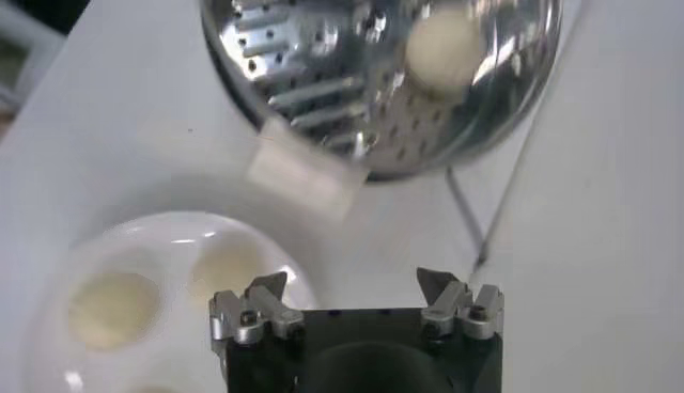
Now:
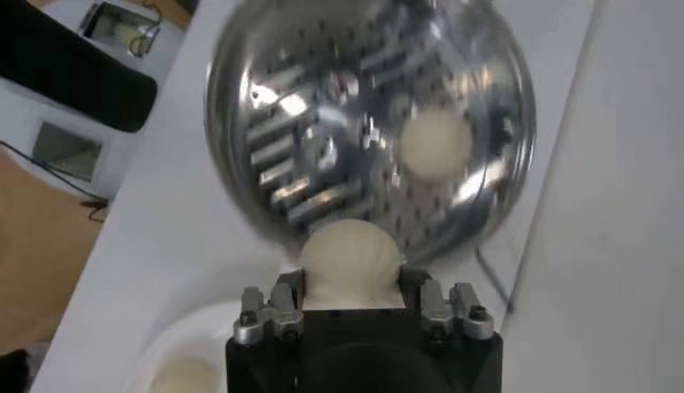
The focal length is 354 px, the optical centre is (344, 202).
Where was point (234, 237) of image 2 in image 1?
[193, 140]
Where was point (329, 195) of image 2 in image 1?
[322, 88]
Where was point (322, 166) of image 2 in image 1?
[317, 49]
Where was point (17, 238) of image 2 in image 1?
out of view
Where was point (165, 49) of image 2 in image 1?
out of view
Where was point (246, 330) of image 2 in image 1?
on the gripper
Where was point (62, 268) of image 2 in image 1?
out of view
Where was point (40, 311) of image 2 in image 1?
out of view
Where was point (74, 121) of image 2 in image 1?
out of view
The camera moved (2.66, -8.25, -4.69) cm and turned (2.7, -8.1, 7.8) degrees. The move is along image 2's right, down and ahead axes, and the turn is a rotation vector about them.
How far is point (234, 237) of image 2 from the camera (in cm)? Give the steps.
Match in image 1: (193, 140)
Lens distortion: small
Without the rotation = (193, 140) rotated by (-2.7, 8.1, -7.8) degrees = (244, 176)
Shift in y = 176 - 237 = -61 px
Pixels from centre = 176 - 202 = -26 px
Depth = (focal length × move down - pixels from centre × move ahead) / shift = (354 × (-8.25) - (-26) × (-4.69)) / (-61) = (-2920.5 - 121.94) / (-61) = -3042.44 / (-61) = 49.9 cm
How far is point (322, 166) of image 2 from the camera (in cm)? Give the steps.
Match in image 1: (317, 49)
Lens distortion: small
Without the rotation = (317, 49) rotated by (-2.7, 8.1, -7.8) degrees = (348, 71)
Shift in y = 71 - 166 = -95 px
Pixels from centre = 71 - 202 = -131 px
Depth = (focal length × move down - pixels from centre × move ahead) / shift = (354 × (-8.25) - (-131) × (-4.69)) / (-95) = (-2920.5 - 614.39) / (-95) = -3534.89 / (-95) = 37.2 cm
